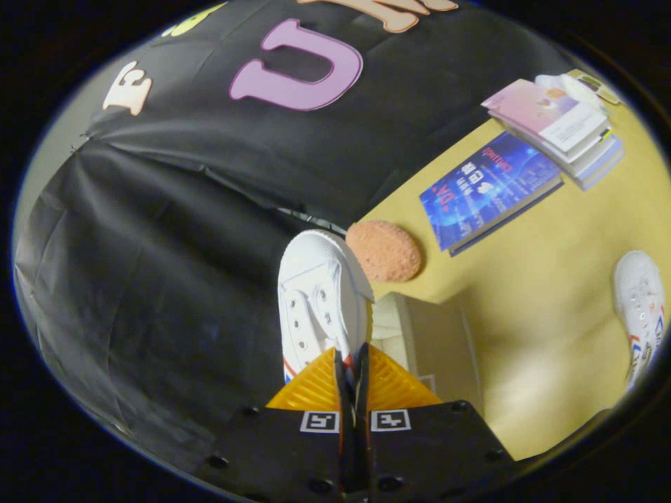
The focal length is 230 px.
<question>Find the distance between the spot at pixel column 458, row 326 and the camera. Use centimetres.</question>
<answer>28.5 cm.</answer>
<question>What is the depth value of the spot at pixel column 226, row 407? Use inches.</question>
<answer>15.2 in.</answer>
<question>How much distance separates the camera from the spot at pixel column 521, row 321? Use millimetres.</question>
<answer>227 mm.</answer>
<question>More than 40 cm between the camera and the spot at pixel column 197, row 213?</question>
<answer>Yep.</answer>
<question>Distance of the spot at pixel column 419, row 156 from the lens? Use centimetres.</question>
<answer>62.5 cm.</answer>
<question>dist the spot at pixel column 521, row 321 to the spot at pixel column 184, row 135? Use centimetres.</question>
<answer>99.1 cm.</answer>
